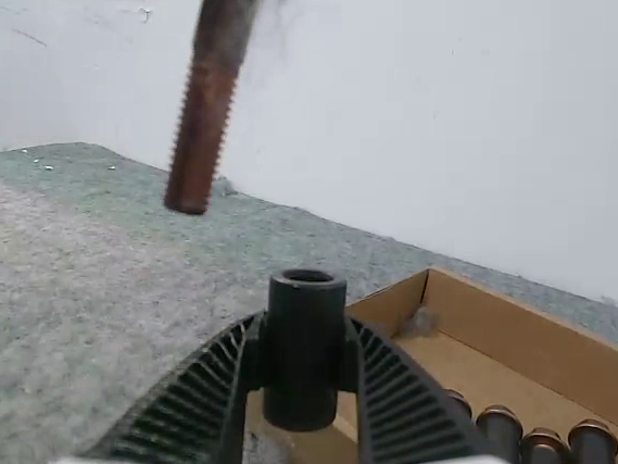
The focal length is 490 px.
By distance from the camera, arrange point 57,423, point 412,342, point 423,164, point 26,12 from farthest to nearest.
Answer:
point 26,12 → point 423,164 → point 412,342 → point 57,423

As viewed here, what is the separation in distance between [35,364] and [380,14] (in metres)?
0.388

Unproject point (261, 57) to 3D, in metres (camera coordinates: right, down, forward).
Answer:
(-0.051, -0.188, 0.526)

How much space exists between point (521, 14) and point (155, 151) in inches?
17.82

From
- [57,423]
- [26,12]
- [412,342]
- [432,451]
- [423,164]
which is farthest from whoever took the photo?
[26,12]

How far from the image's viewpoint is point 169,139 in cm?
62.4

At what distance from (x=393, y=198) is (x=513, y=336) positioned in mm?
220

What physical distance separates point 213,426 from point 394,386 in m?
0.034

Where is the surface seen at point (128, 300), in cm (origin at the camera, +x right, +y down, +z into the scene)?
(-12.5, 4.7, 34.7)

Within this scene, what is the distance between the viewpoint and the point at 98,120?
677 mm

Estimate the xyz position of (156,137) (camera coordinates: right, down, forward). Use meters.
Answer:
(-0.195, -0.121, 0.633)

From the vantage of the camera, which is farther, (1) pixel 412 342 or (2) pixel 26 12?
(2) pixel 26 12

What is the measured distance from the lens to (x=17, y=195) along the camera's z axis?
52.2cm

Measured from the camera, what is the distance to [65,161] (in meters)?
0.648

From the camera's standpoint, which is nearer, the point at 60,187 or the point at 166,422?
the point at 166,422

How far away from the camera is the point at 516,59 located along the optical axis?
0.403 m

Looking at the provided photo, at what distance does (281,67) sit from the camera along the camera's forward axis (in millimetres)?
517

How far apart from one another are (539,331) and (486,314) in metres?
0.033

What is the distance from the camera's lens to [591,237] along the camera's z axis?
412mm

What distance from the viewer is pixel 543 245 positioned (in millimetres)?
434

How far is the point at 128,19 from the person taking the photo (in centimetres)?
59.5

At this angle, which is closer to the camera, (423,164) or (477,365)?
(477,365)
